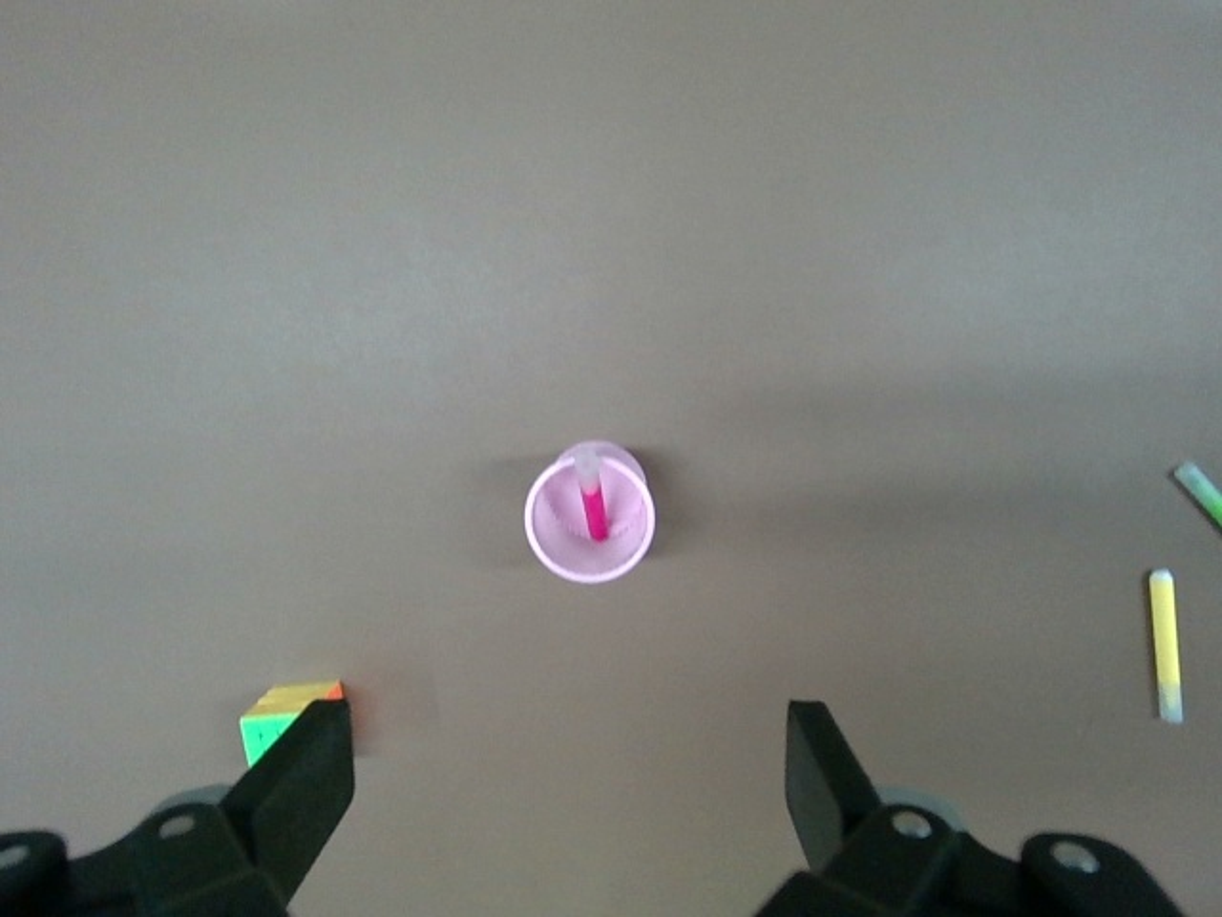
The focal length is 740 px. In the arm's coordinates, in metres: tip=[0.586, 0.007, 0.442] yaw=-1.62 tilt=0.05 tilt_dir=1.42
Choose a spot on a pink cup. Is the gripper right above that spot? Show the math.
Pink cup: at (558, 533)
Where the gripper would land: (629, 499)
Gap right in the picture ≈ -0.054 m
Gap up in the picture ≈ -0.022 m
Picture right, in the arm's axes = (cos(yaw), sin(yaw)) = (cos(-1.62), sin(-1.62)) = (-0.049, -0.999)
Picture up, in the arm's axes = (-sin(yaw), cos(yaw)) = (0.999, -0.049)
Move = gap right × picture right + gap up × picture up = -0.054 × (-0.049, -0.999) + (-0.022) × (0.999, -0.049) = (-0.019, 0.055) m
New position = tip + move = (0.586, 0.007) + (-0.019, 0.055) = (0.567, 0.062) m
Length of the move = √((-0.019)² + 0.055²) = 0.058 m
Lined up (within 0.02 m)? 0.058 ≥ 0.02, so no
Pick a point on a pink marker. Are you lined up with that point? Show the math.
Pink marker: at (587, 463)
Where the gripper would land: (629, 499)
Gap right in the picture ≈ -0.025 m
Gap up in the picture ≈ 0.037 m
Picture right, in the arm's axes = (cos(yaw), sin(yaw)) = (cos(-1.62), sin(-1.62)) = (-0.049, -0.999)
Picture up, in the arm's axes = (-sin(yaw), cos(yaw)) = (0.999, -0.049)
Move = gap right × picture right + gap up × picture up = -0.025 × (-0.049, -0.999) + 0.037 × (0.999, -0.049) = (0.038, 0.023) m
New position = tip + move = (0.586, 0.007) + (0.038, 0.023) = (0.624, 0.030) m
Length of the move = √(0.038² + 0.023²) = 0.044 m
Lined up (within 0.02 m)? 0.044 ≥ 0.02, so no
